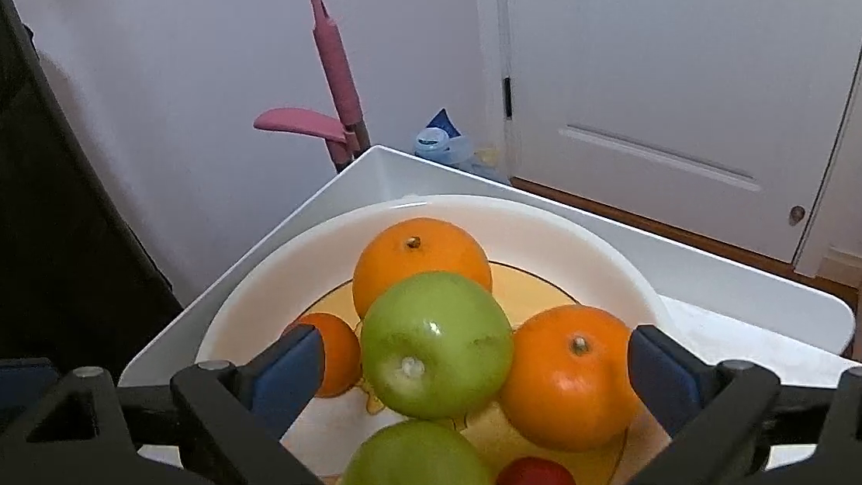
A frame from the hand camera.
estimated width of the apple at 435,334:
5 centimetres
the small orange at 569,397 distance from lens:
20 centimetres
